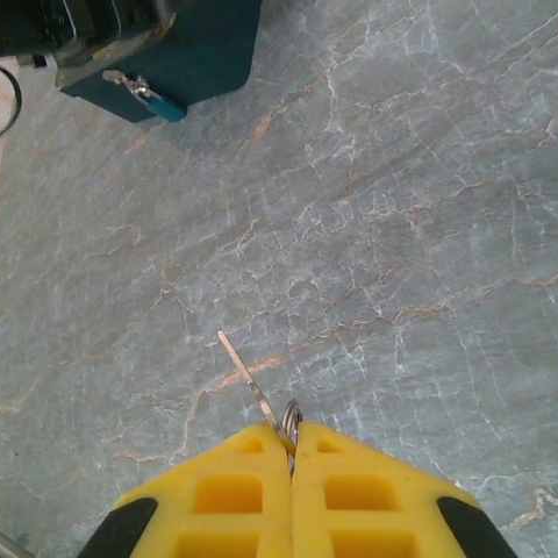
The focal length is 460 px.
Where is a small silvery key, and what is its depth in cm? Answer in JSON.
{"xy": [162, 105], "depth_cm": 38.1}
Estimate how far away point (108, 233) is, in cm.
44.2
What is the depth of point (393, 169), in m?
0.26
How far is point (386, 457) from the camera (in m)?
0.08
